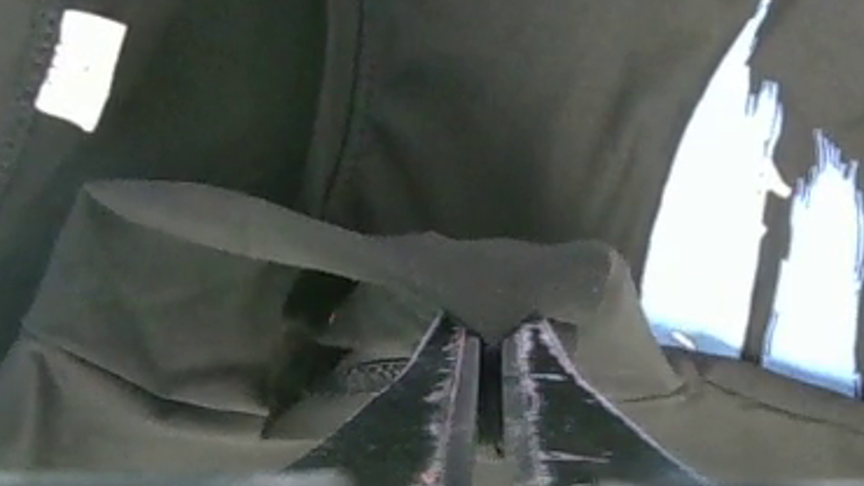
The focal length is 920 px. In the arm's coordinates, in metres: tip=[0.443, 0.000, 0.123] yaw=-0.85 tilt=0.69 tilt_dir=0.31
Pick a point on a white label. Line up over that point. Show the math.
White label: pixel (80, 78)
Going straight down, the gripper lands at: (373, 186)
Gap right in the picture ≈ -0.068 m
Gap up in the picture ≈ 0.032 m
Picture right, in the arm's axes = (cos(yaw), sin(yaw)) = (cos(-0.85), sin(-0.85)) = (0.660, -0.751)
Picture up, in the arm's axes = (-sin(yaw), cos(yaw)) = (0.751, 0.660)
Move = gap right × picture right + gap up × picture up = -0.068 × (0.660, -0.751) + 0.032 × (0.751, 0.660) = (-0.021, 0.072) m
Target = tip + move = (0.443, 0.000) + (-0.021, 0.072) = (0.422, 0.072) m
Distance to move = √((-0.021)² + 0.072²) = 0.075 m
Lined up before moving (within 0.02 m)? 0.075 ≥ 0.02, so no
